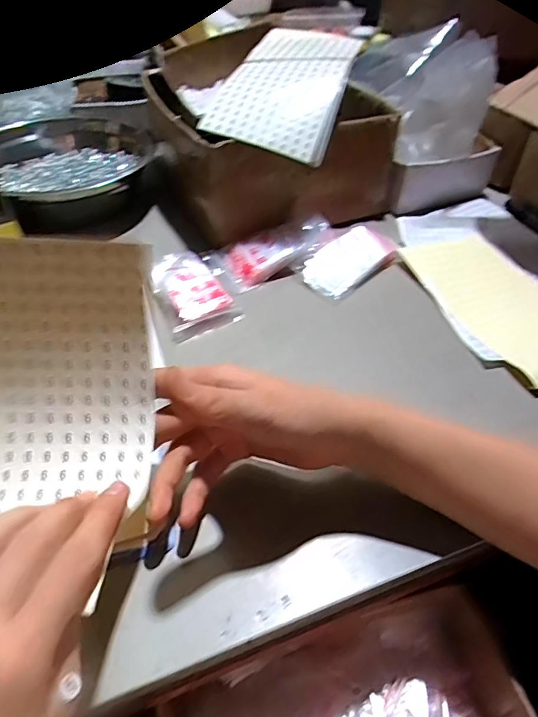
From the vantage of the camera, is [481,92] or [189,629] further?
[481,92]

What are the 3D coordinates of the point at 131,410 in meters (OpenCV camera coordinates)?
(-0.091, 0.035, 0.310)

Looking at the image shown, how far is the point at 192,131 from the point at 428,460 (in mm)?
429

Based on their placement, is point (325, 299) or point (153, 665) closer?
point (153, 665)

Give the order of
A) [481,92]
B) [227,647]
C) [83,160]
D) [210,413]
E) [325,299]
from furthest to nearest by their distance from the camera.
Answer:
[83,160] > [481,92] > [325,299] > [227,647] > [210,413]

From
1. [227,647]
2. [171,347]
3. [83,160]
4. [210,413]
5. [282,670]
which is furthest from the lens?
[83,160]

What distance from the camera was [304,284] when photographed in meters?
0.522

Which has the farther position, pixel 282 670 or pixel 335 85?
pixel 335 85

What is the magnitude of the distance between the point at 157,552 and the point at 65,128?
1.898 feet

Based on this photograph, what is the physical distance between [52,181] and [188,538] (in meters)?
0.573

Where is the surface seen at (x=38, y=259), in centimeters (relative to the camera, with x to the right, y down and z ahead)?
(-13.8, -6.0, 28.0)

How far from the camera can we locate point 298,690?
0.363 metres

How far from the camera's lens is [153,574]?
30.1 centimetres

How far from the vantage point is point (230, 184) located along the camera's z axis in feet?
1.732

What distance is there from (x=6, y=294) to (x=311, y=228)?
1.144 ft

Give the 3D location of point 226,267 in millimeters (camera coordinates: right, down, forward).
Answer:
(-48, -105, 536)

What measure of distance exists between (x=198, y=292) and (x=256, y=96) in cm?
23.4

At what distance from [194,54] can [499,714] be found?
88.5 centimetres

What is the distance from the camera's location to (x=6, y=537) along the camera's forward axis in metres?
0.230

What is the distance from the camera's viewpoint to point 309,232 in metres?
0.541

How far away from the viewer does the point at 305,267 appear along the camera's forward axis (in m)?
0.534

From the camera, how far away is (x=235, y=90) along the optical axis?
20.54 inches

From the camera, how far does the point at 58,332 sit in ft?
0.985
